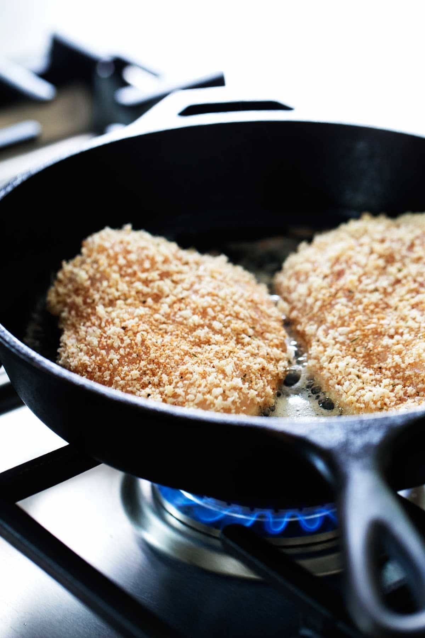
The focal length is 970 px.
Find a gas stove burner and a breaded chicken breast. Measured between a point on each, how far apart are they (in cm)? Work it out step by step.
Gas stove burner: at (209, 515), depth ≈ 50.9 cm
Breaded chicken breast: at (168, 323), depth ≈ 56.5 cm
Offset in the image plane ≈ 10.3 cm
Depth offset = 56.5 - 50.9 = 5.6 cm
Total distance = √(offset in the image plane² + depth offset²) = √(10.3² + 5.6²) = 11.7 cm
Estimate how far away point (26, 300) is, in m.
0.62
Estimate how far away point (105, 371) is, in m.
0.54
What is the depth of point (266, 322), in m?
0.59
